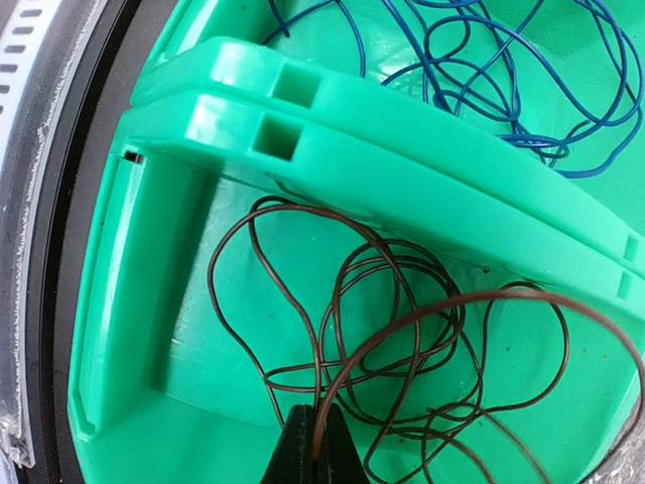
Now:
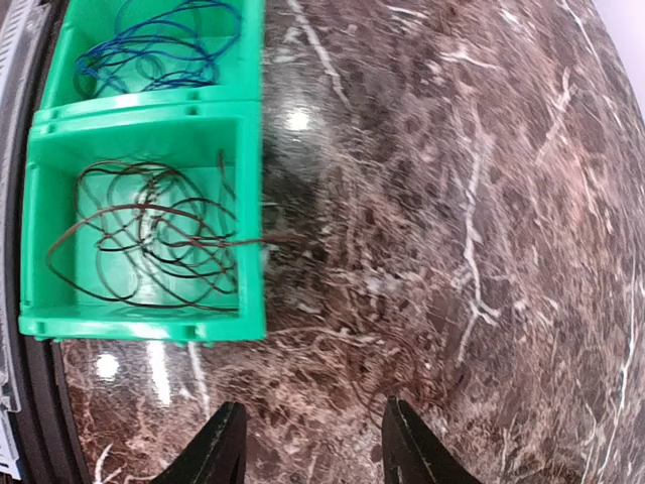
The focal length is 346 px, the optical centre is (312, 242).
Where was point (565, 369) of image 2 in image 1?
out of view
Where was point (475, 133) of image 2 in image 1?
out of view
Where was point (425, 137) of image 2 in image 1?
out of view
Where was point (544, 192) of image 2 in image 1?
out of view
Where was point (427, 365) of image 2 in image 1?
out of view
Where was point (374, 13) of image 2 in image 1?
out of view
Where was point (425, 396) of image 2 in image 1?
out of view
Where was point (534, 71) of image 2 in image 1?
out of view
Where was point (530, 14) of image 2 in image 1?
out of view
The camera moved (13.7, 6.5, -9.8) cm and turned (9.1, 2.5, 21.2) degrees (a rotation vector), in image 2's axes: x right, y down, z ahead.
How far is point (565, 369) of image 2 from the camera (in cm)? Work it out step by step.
Same point in image 1: out of view, so can't triangulate
Estimated depth ≈ 25.7 cm
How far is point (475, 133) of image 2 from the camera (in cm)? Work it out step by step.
Same point in image 1: out of view, so can't triangulate
Estimated depth ≈ 27.0 cm
